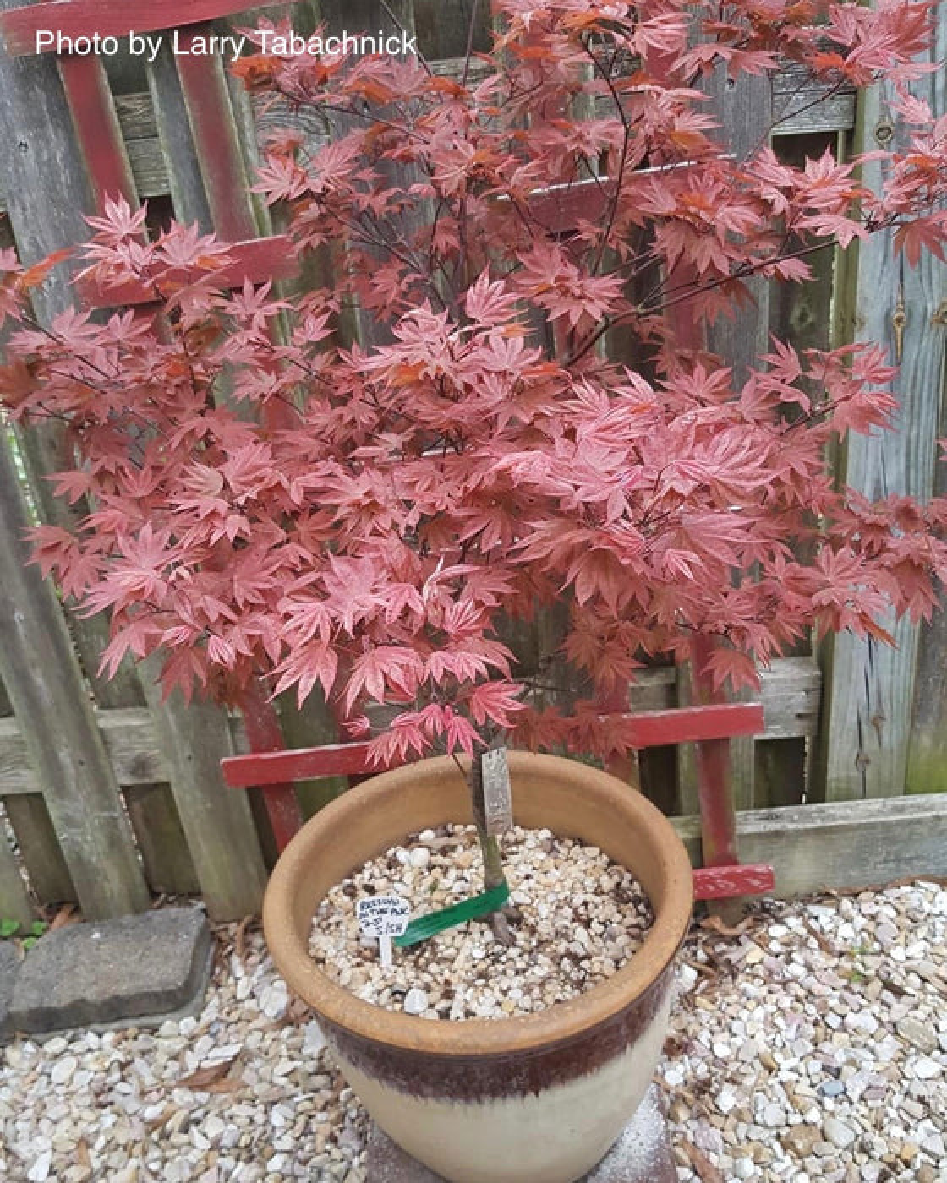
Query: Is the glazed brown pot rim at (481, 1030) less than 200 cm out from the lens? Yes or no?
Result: yes
